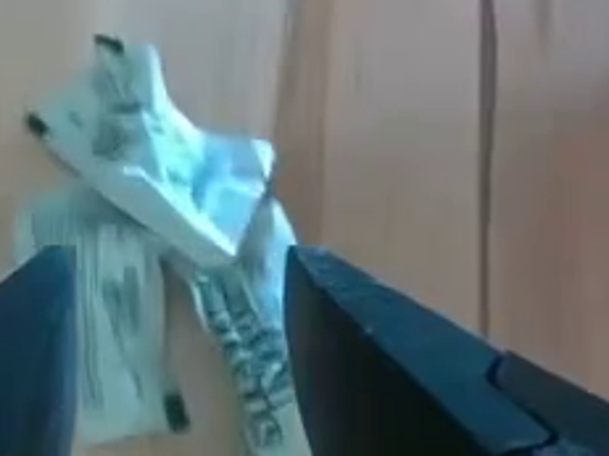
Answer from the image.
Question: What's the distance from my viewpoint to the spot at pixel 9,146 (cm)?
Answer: Somewhere near 17.6 centimetres.

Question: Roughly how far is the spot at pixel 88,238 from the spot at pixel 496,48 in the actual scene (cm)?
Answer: Estimated: 10.1 centimetres.

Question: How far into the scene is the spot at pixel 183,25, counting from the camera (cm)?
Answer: About 19.1 centimetres.

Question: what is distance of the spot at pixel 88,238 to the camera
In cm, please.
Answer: About 16.2 centimetres from the camera.

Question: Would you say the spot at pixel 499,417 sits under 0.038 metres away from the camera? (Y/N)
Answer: N

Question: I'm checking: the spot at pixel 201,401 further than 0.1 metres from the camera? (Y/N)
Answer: Y

